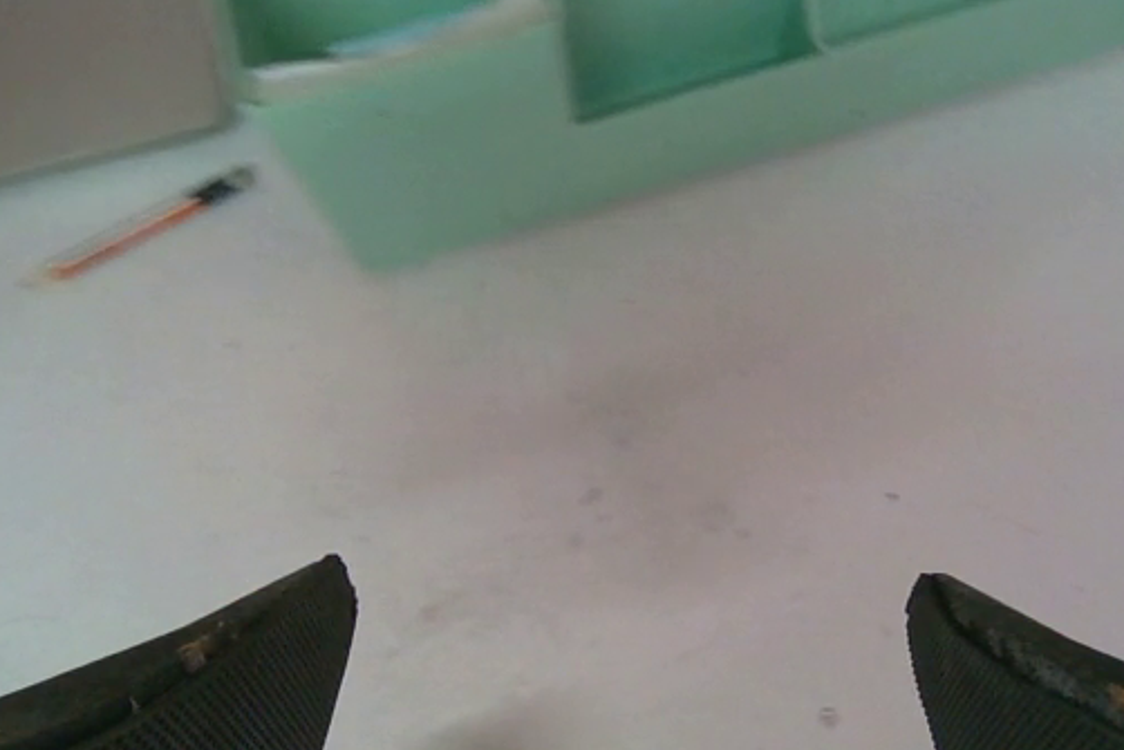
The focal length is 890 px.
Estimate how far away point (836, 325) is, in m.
0.299
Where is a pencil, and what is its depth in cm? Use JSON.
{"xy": [211, 193], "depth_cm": 31.3}
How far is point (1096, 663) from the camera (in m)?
0.106
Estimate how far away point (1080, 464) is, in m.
0.286
